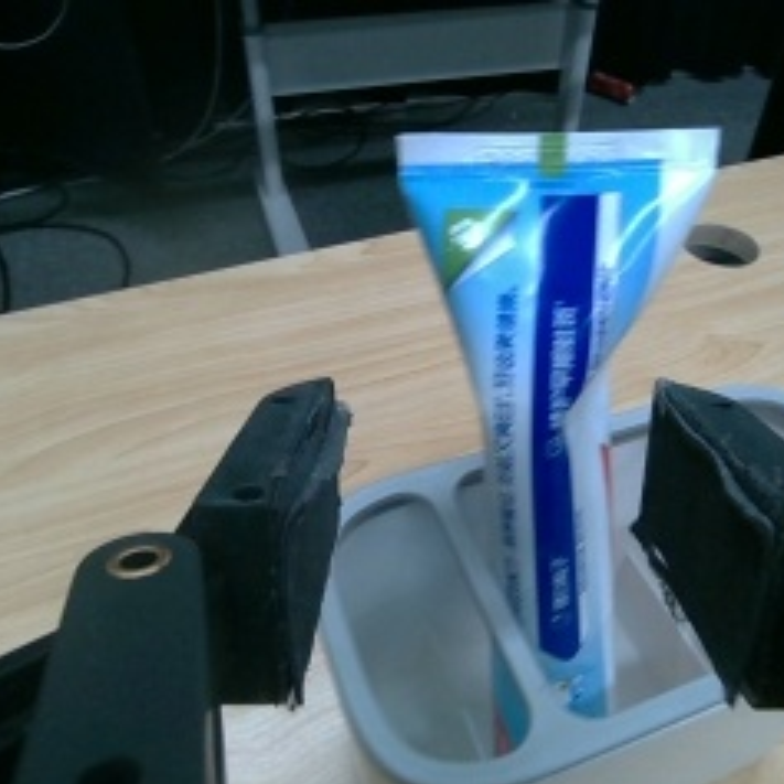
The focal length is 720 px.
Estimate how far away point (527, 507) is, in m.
0.142
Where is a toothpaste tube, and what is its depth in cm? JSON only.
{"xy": [554, 213], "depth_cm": 12.1}
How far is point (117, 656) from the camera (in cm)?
5.5
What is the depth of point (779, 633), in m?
0.074
